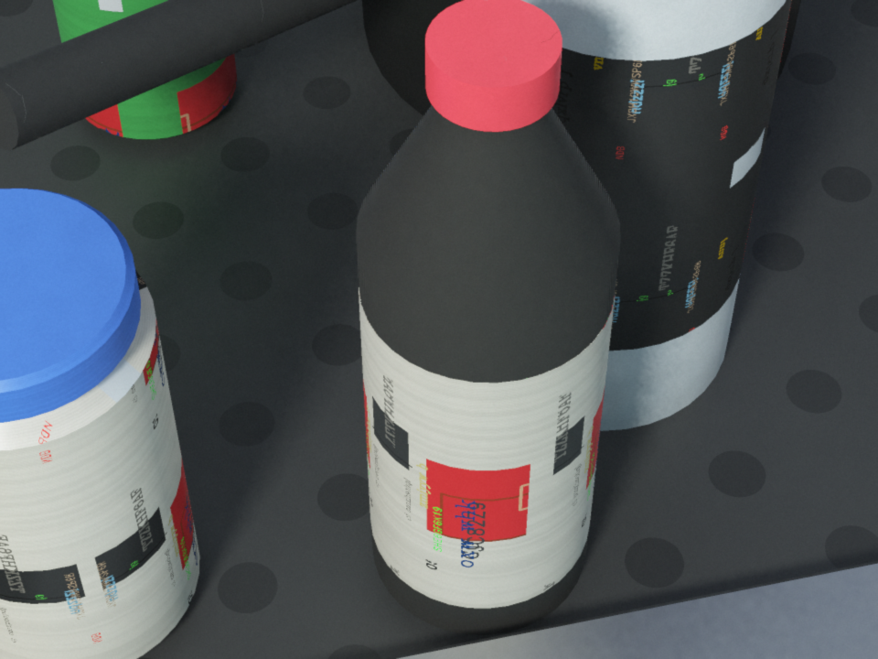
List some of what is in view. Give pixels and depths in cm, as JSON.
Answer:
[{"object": "bottle", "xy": [485, 331], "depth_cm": 42.8}]

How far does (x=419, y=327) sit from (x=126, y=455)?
84 mm

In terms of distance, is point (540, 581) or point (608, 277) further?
point (540, 581)

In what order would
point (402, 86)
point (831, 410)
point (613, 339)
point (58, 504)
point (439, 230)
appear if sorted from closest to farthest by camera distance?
point (439, 230) < point (58, 504) < point (613, 339) < point (831, 410) < point (402, 86)

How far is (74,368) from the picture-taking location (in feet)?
1.403

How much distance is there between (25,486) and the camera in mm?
446

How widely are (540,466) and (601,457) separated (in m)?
0.103

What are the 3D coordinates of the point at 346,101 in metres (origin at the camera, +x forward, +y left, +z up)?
(0.678, 0.034, 0.084)

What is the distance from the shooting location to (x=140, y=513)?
47.9cm

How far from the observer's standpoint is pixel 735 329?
0.607 m

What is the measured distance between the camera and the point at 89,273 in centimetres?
44.3

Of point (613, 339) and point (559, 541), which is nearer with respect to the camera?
point (559, 541)

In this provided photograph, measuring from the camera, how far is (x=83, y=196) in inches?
25.46

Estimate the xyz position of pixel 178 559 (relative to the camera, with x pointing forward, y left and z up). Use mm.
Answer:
(513, 73, -64)

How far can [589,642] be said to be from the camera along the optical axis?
51.8 cm

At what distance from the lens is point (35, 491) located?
448 mm

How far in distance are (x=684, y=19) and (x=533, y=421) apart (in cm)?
10.6

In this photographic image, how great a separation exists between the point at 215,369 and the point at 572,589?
0.459ft
